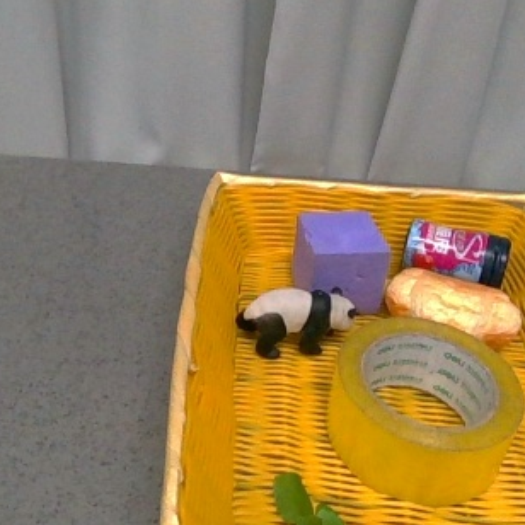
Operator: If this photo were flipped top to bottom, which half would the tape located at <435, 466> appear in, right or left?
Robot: right
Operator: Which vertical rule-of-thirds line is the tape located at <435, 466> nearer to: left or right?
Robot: right
